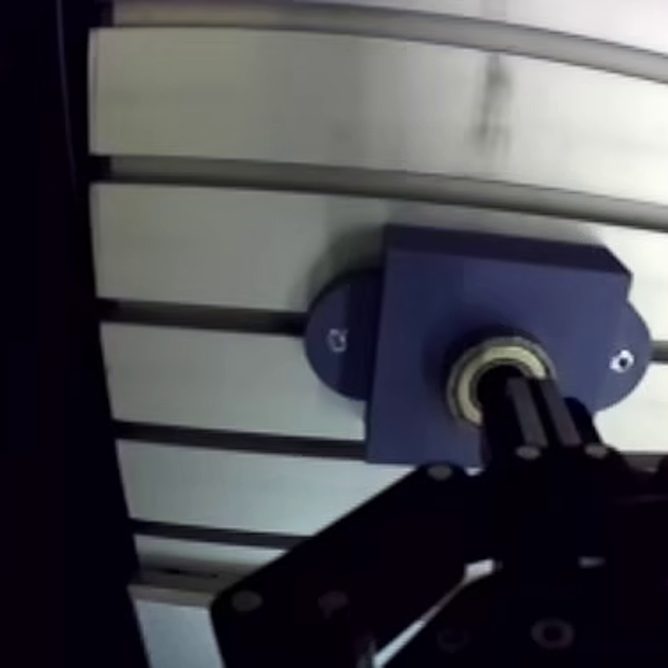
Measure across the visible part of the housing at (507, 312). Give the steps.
Physical size ≈ 10.1 cm
Edges: (332, 389), (620, 263)
Size in the image = √((620 - 332)² + (389 - 263)²) = 314 px
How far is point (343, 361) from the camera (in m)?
0.22
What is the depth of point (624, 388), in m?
0.23
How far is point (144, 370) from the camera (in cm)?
23.0
